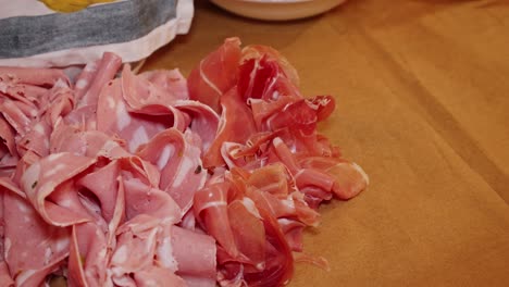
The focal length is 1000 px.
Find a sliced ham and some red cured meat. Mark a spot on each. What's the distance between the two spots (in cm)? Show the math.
Sliced ham: at (215, 74), depth ≈ 100.7 cm
Red cured meat: at (230, 127), depth ≈ 97.3 cm
Gap in the image plane ≈ 5.6 cm
Depth gap = 100.7 − 97.3 = 3.4 cm
Total distance = √(gap in the image plane² + depth gap²) = √(5.6² + 3.4²) = 6.6 cm
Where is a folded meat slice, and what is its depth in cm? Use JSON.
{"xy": [176, 164], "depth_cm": 92.3}
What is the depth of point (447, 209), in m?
0.96
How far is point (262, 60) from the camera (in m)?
1.00
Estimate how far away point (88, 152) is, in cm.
90.3
